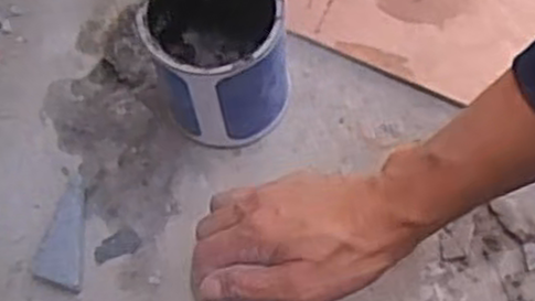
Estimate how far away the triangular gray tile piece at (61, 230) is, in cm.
60.6
